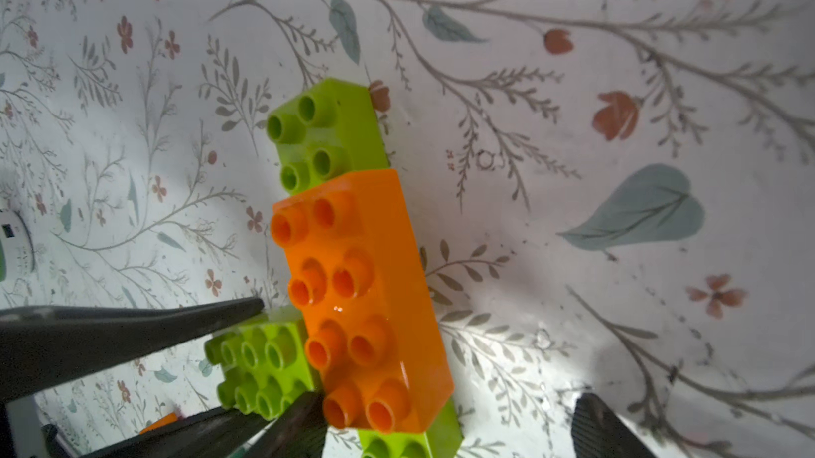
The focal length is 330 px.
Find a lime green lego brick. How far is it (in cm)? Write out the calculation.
Pixel: (322, 129)
Opposite edges: (276, 146), (376, 117)
Span in pixels = sqrt((376 - 276)^2 + (146 - 117)^2) = 104 px
Physical span: about 3.4 cm
Depth = focal length * physical span / span in pixels = 330 * 3.4 / 104 = 10.8 cm
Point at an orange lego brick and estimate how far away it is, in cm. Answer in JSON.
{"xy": [342, 233], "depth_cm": 8.6}
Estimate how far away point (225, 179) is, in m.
0.166
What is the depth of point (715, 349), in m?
0.087
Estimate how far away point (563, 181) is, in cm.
9.7
